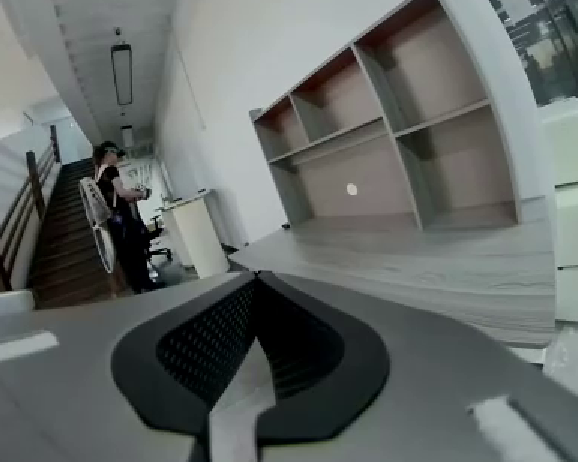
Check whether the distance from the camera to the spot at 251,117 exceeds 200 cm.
No
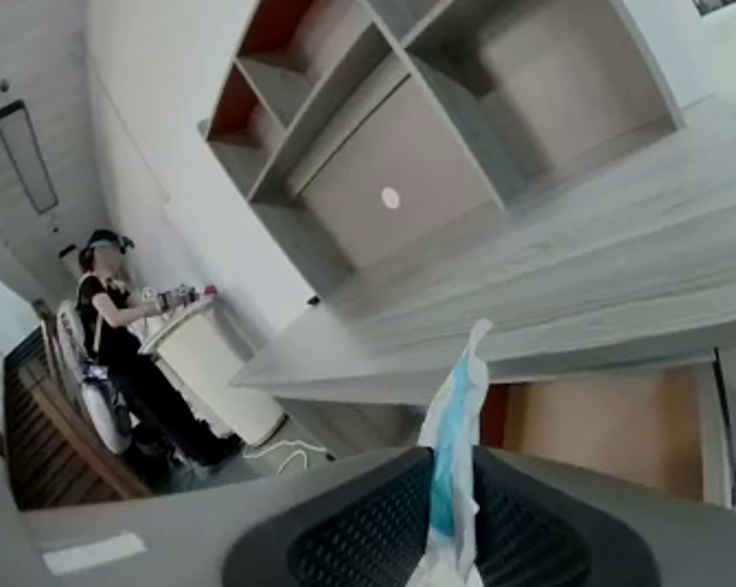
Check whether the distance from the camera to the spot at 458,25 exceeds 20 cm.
Yes
